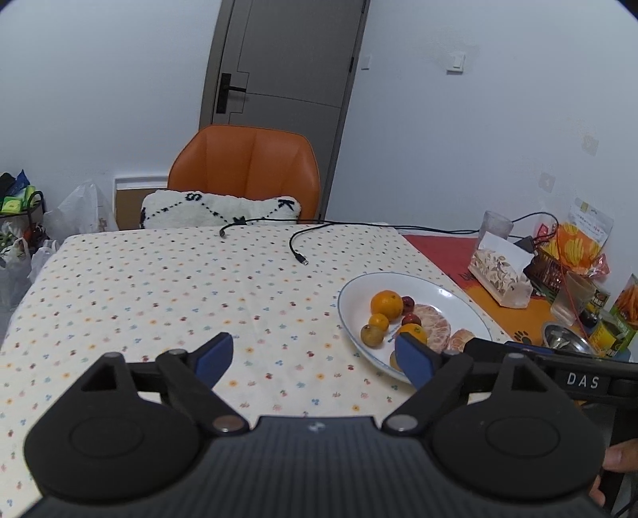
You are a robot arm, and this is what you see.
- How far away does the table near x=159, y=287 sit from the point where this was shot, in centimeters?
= 36
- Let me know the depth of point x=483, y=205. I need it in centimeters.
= 95
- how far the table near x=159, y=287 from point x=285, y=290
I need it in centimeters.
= 18
